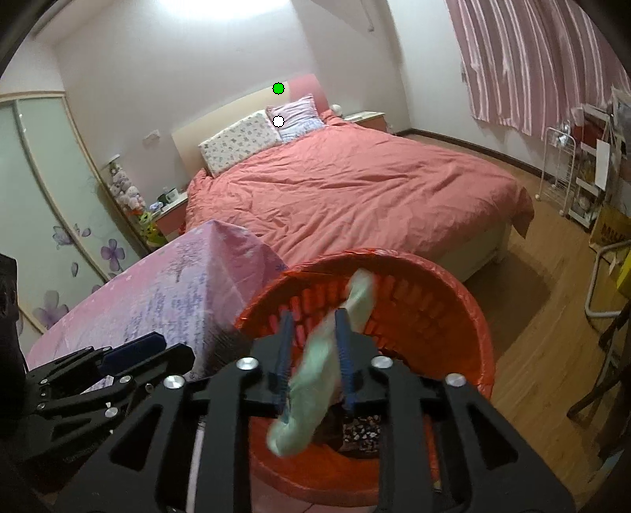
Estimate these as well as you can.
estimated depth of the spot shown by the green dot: 6 ft
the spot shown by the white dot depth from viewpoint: 6 ft
